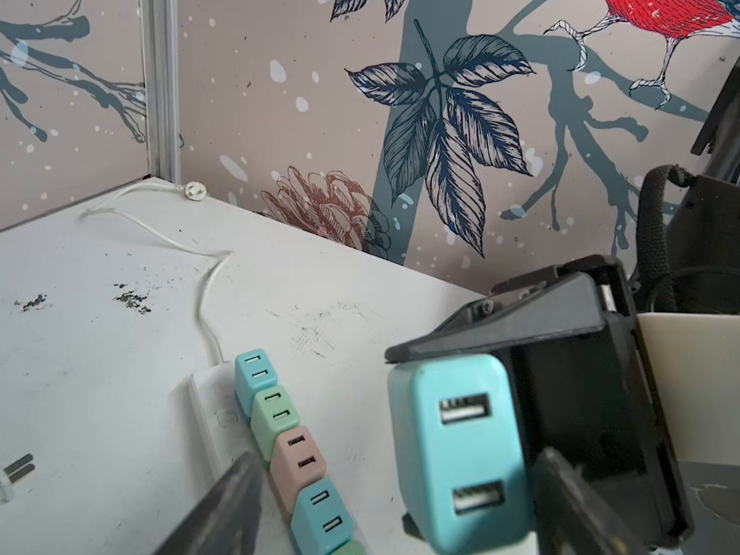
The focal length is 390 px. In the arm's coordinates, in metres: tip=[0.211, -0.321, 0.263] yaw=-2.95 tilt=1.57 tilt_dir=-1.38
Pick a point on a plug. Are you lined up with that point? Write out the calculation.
Plug: at (457, 447)
Going straight down, the gripper lands at: (393, 470)
Gap right in the image: about 0.013 m
Gap up in the image: about -0.001 m
Image right, in the arm's axes = (cos(yaw), sin(yaw)) = (cos(-2.95), sin(-2.95)) = (-0.982, -0.190)
Image up, in the arm's axes = (-sin(yaw), cos(yaw)) = (0.190, -0.982)
Move = gap right * image right + gap up * image up = 0.013 * (-0.982, -0.190) + (-0.001) * (0.190, -0.982) = (-0.013, -0.001) m
Goal = tip + move = (0.211, -0.321) + (-0.013, -0.001) = (0.198, -0.322) m
Length of the move = sqrt((-0.013)^2 + (-0.001)^2) = 0.013 m
Lined up (within 0.02 m)? 0.013 < 0.02, so yes
